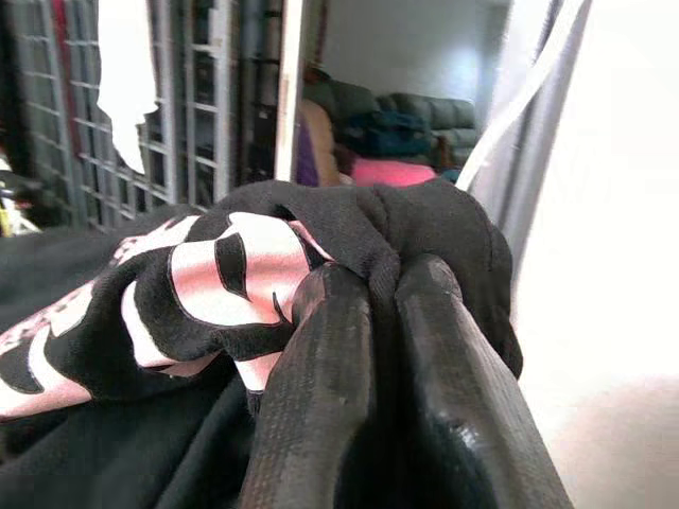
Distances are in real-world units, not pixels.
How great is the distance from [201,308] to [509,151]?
523 millimetres

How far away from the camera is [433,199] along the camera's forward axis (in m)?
0.125

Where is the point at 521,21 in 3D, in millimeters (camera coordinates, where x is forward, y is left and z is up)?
(497, -211, 260)

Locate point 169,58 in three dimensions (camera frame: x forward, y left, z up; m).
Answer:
(1.010, 0.397, 0.440)

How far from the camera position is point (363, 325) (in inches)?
2.64

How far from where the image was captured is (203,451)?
0.100 metres

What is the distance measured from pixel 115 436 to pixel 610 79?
0.579 metres

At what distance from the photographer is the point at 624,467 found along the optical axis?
1.860ft

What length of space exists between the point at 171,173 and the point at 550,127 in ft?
2.903

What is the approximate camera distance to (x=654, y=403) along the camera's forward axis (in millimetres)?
527

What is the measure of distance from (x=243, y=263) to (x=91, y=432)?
6.2 centimetres

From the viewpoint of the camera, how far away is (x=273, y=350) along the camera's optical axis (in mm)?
88

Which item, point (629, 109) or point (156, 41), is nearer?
point (629, 109)

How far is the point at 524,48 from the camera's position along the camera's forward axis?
1.643 feet

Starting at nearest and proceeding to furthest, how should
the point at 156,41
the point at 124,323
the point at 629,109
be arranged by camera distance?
the point at 124,323, the point at 629,109, the point at 156,41

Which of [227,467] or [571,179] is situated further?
[571,179]

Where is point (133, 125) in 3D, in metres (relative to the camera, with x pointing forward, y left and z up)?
(1.167, 0.556, 0.328)

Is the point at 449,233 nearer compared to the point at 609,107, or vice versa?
the point at 449,233

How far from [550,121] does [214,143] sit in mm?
772

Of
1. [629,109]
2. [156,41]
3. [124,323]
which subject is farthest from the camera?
[156,41]

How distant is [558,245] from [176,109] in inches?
35.15

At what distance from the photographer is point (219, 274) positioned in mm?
90

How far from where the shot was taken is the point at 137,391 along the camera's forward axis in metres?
0.103
